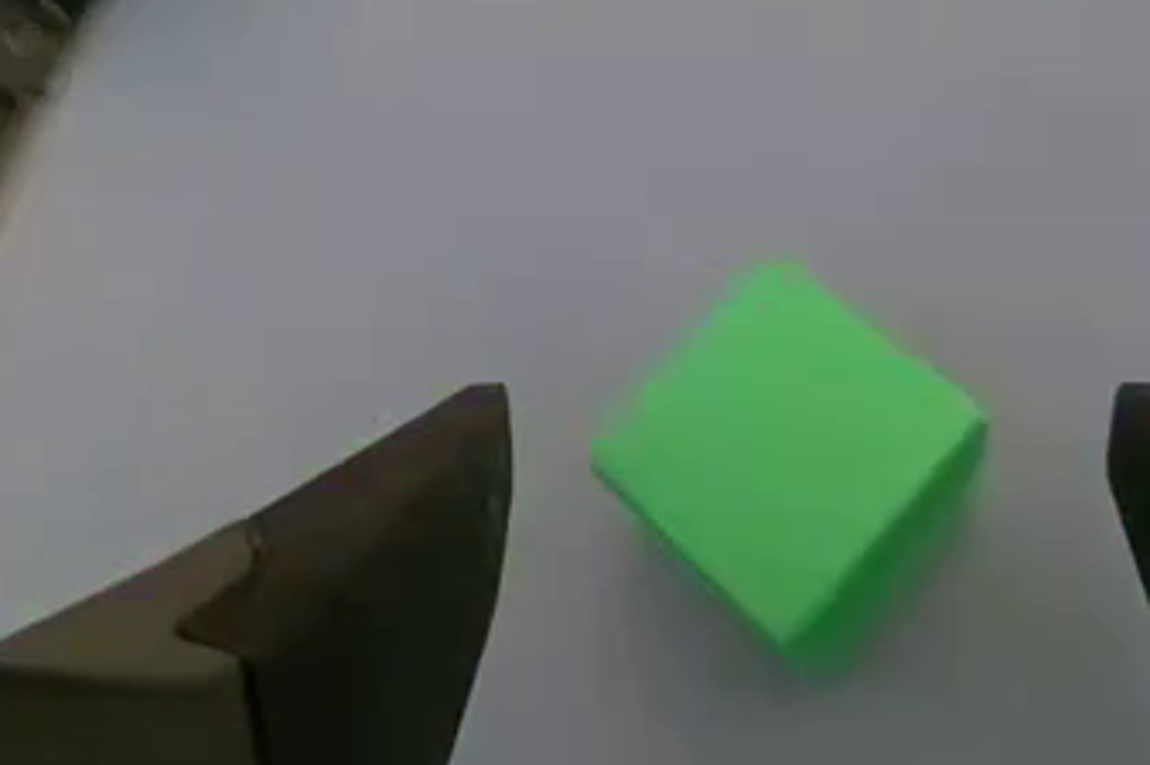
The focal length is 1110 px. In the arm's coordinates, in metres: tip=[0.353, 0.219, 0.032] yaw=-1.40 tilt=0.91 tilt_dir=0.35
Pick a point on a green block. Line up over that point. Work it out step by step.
Green block: pixel (793, 459)
Going straight down, the gripper lands at: (826, 465)
Gap right in the picture ≈ -0.003 m
Gap up in the picture ≈ 0.001 m
Picture right, in the arm's axes = (cos(yaw), sin(yaw)) = (cos(-1.40), sin(-1.40)) = (0.170, -0.985)
Picture up, in the arm's axes = (-sin(yaw), cos(yaw)) = (0.985, 0.170)
Move = gap right · picture right + gap up · picture up = -0.003 · (0.170, -0.985) + 0.001 · (0.985, 0.170) = (0.000, 0.003) m
Target = tip + move = (0.353, 0.219) + (0.000, 0.003) = (0.353, 0.222) m
Length of the move = √(0.000² + 0.003²) = 0.003 m
Lined up before the move (within 0.02 m)? 0.003 < 0.02, so yes
